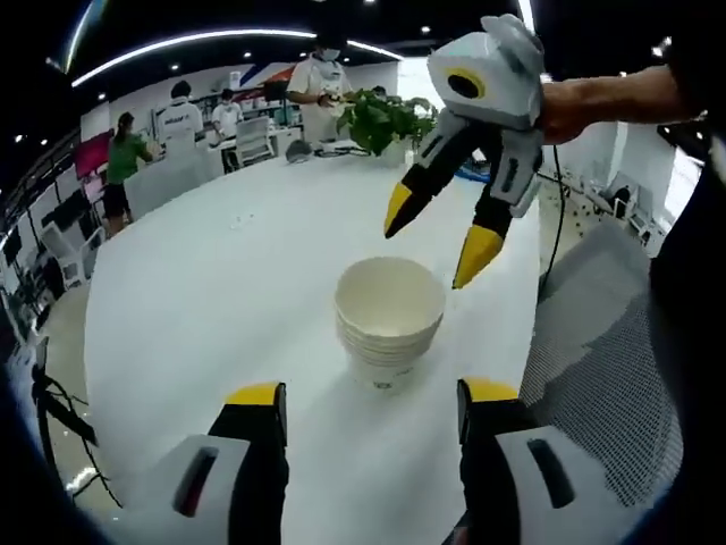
What distance separates the point at column 315, row 262 from the green potted plant at column 380, row 119 (millimetres)?
=> 563 mm
does the round white table at column 193, row 296 sit further than 600 mm away from the lens
Return a boolean.
=> False
From where the camera stands, is the green potted plant at column 380, row 119 or the point at column 457, row 296 closer?
=> The point at column 457, row 296 is closest.
